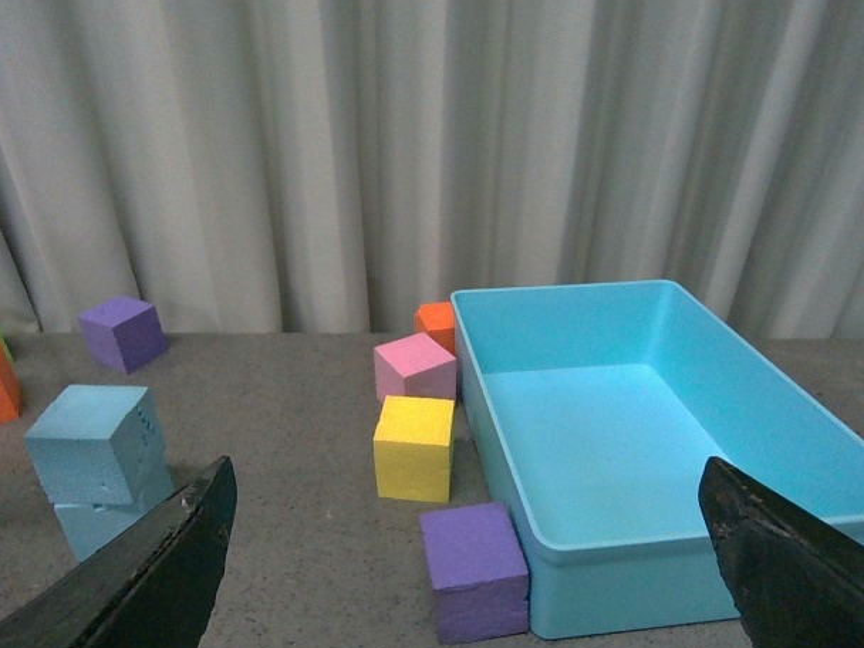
which way to nudge the arm for the cube seen at <476, 564>, left or right

right

How far forward, along the gripper's axis, is the cube seen at <476, 564> from the tips of the jaws, in cm?

15.3

